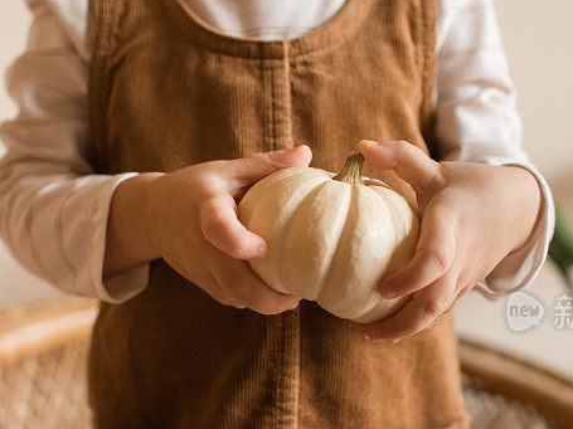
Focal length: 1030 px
Camera distance of the shirt cuff at x=527, y=252?

47.4 cm

